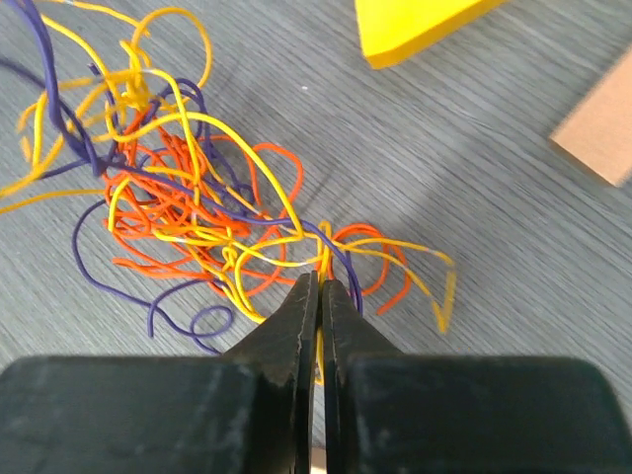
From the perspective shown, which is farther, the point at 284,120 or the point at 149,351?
the point at 149,351

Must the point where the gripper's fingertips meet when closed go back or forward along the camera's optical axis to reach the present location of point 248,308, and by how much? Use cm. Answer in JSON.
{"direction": "forward", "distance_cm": 3.6}

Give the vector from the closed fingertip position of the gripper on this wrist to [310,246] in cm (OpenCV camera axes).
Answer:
(-0.3, -1.3, 2.9)

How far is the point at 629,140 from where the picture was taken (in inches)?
5.04

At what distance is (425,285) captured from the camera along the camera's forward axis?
6.49 inches

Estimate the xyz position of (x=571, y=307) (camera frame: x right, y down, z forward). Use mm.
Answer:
(90, 25, 147)

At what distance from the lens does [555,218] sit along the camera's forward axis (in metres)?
0.148

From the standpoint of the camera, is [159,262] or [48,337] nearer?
[159,262]

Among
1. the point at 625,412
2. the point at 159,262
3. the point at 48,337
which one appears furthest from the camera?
the point at 48,337

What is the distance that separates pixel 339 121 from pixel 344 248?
0.051m

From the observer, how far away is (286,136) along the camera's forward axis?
182 mm

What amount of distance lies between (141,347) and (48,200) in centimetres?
9.5

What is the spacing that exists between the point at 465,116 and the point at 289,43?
7.9cm

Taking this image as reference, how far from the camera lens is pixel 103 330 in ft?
0.733

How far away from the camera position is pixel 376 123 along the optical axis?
6.62 inches

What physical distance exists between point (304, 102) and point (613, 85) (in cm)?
10.9

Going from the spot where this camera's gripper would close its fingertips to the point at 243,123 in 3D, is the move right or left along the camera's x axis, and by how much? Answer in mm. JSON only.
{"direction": "left", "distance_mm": 33}

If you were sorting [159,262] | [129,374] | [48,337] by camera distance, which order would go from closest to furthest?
1. [129,374]
2. [159,262]
3. [48,337]

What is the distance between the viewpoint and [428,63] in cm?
16.0

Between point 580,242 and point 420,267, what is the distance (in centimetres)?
5.6

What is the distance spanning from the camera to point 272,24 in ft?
0.595

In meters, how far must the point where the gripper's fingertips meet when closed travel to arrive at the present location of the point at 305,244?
0.033

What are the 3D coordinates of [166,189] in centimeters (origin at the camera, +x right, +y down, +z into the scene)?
(-6.2, -2.0, 17.9)

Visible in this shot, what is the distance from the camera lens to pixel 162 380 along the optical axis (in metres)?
0.034

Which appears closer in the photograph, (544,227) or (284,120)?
(544,227)

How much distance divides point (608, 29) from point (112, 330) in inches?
9.78

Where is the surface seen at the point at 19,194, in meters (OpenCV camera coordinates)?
(-0.164, -0.024, 0.239)
